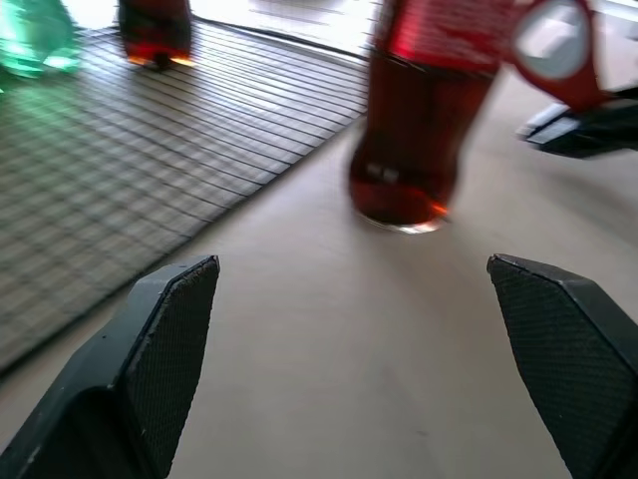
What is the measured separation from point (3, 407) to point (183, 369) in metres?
0.076

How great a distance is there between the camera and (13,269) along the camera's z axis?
147 millimetres

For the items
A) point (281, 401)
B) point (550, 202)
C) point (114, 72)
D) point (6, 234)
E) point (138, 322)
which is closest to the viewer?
point (138, 322)

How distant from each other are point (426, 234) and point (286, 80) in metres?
0.193

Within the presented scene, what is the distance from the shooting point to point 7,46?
246mm

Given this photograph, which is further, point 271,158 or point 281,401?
point 271,158

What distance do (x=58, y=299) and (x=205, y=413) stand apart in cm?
7.2

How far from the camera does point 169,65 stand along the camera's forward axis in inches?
12.15

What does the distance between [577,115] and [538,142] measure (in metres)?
0.026

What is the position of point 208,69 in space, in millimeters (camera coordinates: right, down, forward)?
(-90, -140, 316)

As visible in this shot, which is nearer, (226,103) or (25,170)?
(25,170)

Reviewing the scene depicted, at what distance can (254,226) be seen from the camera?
182mm

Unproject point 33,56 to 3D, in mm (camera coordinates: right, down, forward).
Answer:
(-188, -122, 255)

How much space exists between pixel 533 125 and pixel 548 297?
22.7 cm

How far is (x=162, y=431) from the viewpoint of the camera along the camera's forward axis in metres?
0.067

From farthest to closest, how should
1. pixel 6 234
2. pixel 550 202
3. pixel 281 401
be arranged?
pixel 550 202
pixel 6 234
pixel 281 401

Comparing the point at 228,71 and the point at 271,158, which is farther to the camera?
the point at 228,71

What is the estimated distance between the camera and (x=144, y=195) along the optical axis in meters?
0.188

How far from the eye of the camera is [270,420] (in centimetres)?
11.5

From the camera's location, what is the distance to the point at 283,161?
22.2cm

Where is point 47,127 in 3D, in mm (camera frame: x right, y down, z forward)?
(-157, -66, 223)

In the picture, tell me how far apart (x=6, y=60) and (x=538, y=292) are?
331mm

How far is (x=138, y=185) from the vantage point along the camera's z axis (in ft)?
0.635
